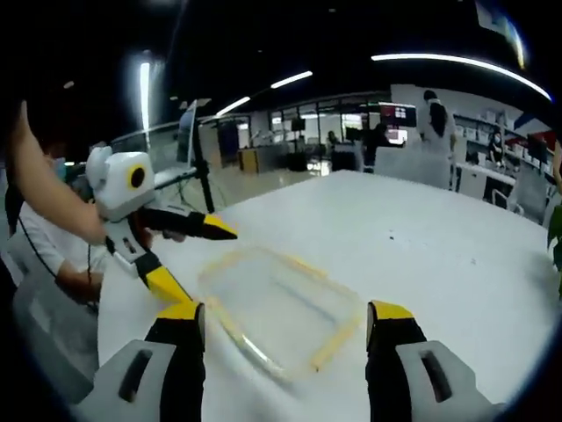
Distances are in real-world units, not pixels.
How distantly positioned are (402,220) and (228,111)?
6.022 m

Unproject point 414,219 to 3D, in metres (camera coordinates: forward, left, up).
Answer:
(0.423, -0.359, -0.007)

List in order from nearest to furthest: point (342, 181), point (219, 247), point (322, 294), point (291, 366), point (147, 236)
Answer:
point (291, 366) < point (147, 236) < point (322, 294) < point (219, 247) < point (342, 181)

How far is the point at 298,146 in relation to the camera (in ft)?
16.620

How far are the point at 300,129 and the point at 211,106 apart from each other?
2858 mm

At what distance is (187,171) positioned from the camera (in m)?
0.550

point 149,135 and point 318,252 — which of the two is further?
point 149,135

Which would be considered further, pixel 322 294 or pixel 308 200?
pixel 308 200

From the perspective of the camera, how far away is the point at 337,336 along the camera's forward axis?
0.185m

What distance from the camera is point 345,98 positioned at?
448.7 centimetres

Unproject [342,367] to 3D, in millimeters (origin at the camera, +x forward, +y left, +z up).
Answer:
(146, -64, -163)

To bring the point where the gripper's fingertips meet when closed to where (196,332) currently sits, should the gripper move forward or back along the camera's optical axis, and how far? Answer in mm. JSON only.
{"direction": "back", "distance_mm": 57}

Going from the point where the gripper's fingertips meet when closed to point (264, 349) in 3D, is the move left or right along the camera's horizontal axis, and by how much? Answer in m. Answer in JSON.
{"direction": "left", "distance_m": 0.034}

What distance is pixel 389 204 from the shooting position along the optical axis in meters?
0.533

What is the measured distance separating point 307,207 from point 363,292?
0.358 m

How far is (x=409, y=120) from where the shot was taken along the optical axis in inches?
84.47

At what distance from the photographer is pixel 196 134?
2.110 feet

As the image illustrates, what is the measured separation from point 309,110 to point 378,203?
5389 millimetres

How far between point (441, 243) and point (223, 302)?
0.458 meters

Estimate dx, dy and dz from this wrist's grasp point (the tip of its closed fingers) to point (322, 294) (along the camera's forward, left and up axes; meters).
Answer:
(0.126, -0.046, -0.059)

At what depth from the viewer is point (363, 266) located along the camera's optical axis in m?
0.295

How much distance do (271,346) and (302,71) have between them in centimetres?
515.4

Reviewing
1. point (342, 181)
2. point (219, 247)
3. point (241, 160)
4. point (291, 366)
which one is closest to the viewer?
point (291, 366)

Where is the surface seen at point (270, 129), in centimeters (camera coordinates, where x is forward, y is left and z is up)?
(536.9, 42.7, 271.4)

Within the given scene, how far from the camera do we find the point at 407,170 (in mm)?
802

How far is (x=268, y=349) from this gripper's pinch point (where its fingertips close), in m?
0.116

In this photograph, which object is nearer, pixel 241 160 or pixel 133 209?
pixel 133 209
